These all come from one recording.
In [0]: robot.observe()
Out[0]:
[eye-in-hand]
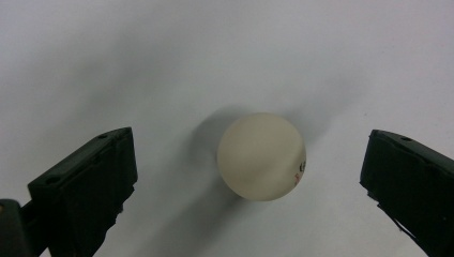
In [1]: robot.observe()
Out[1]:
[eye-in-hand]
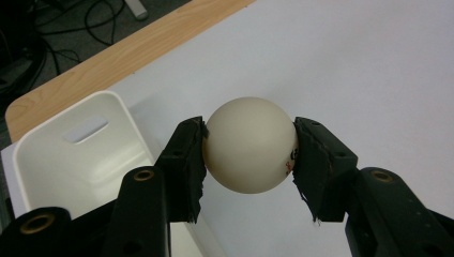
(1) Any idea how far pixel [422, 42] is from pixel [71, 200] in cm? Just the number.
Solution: 44.9
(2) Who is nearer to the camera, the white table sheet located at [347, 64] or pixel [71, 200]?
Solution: pixel [71, 200]
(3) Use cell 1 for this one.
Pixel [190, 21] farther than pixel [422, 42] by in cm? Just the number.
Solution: 9.0
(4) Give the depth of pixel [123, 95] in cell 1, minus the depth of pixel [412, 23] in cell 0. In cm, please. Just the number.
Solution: 18.9
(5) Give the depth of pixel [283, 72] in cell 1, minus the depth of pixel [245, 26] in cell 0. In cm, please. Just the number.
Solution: 18.0
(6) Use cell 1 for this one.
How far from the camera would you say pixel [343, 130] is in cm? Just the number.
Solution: 26.4
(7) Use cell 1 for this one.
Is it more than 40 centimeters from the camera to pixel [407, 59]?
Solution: No
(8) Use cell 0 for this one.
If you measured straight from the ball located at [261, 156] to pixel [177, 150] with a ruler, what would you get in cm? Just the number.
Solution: 5.3
